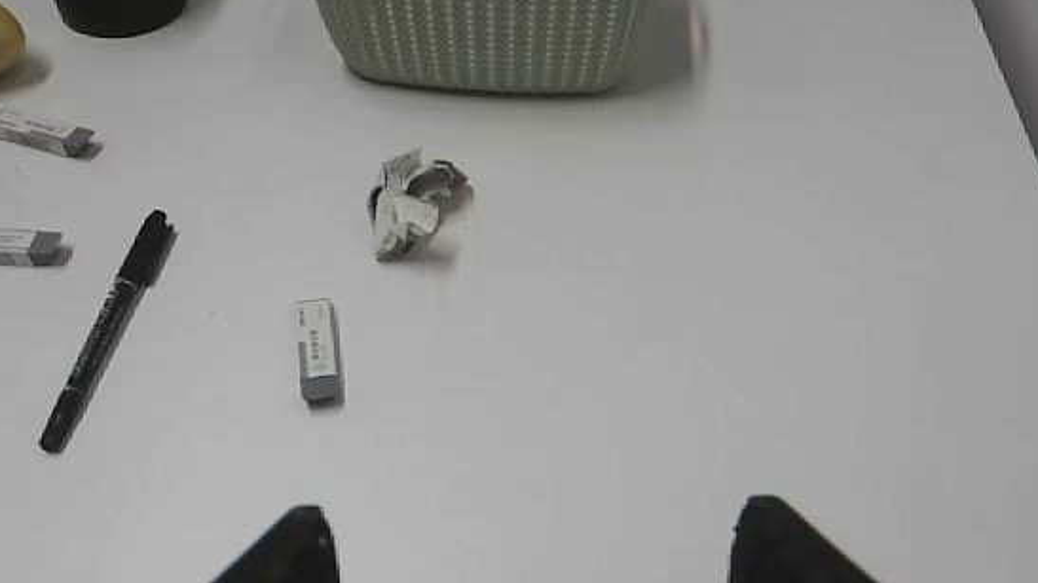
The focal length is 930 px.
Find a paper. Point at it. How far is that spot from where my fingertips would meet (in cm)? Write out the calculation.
Where the fingertips would meet: pixel (541, 578), depth ≈ 12.1 cm
Paper: pixel (405, 200), depth ≈ 45.4 cm
Forward = object depth - fingertip depth = 45.4 - 12.1 = 33.3 cm
Right of the fingertips ≈ -7.0 cm
Down from the fingertips ≈ -11.4 cm
Total distance = √(forward² + right² + down²) = √(33.3² + (-7.0)² + (-11.4)²) = 35.9 cm
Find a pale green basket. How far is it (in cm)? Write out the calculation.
Pixel: (477, 27)
Edge pixels: (327, 27), (642, 27)
Apparent size = 642 - 327 = 315 px
Physical size ≈ 17.2 cm
Distance from the camera = focal length × physical size / apparent size = 930 × 17.2 / 315 = 50.8 cm
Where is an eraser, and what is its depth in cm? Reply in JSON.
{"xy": [35, 131], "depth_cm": 49.0}
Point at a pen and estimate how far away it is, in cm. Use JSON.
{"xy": [143, 257], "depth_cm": 44.2}
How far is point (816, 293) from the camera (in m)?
0.46
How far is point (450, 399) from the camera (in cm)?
41.0
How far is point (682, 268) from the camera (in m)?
0.46
